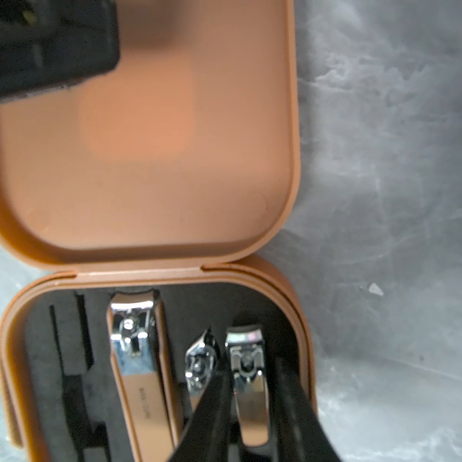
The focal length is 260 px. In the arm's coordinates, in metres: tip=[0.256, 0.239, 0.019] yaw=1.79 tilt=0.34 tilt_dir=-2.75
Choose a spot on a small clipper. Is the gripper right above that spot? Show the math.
Small clipper: at (248, 399)
Spot straight below the gripper: (242, 374)
Error right in the image ≈ 0.003 m
Error up in the image ≈ -0.003 m
Image right, in the arm's axes = (cos(yaw), sin(yaw)) = (cos(1.79), sin(1.79)) = (-0.217, 0.976)
Image up, in the arm's axes = (-sin(yaw), cos(yaw)) = (-0.976, -0.217)
Move = error right * image right + error up * image up = 0.003 * (-0.217, 0.976) + (-0.003) * (-0.976, -0.217) = (0.002, 0.004) m
Target = tip + move = (0.256, 0.239) + (0.002, 0.004) = (0.258, 0.243) m
Length of the move = sqrt(0.002^2 + 0.004^2) = 0.004 m
Lined up (within 0.02 m)? 0.004 < 0.02, so yes
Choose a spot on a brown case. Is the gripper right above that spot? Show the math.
Brown case: at (144, 192)
Spot straight below the gripper: (242, 374)
Error right in the image ≈ -0.035 m
Error up in the image ≈ 0.062 m
Image right, in the arm's axes = (cos(yaw), sin(yaw)) = (cos(1.79), sin(1.79)) = (-0.217, 0.976)
Image up, in the arm's axes = (-sin(yaw), cos(yaw)) = (-0.976, -0.217)
Move = error right * image right + error up * image up = -0.035 * (-0.217, 0.976) + 0.062 * (-0.976, -0.217) = (-0.053, -0.048) m
Target = tip + move = (0.256, 0.239) + (-0.053, -0.048) = (0.203, 0.191) m
Length of the move = sqrt((-0.053)^2 + (-0.048)^2) = 0.072 m
Lined up (within 0.02 m)? 0.072 >= 0.02, so no
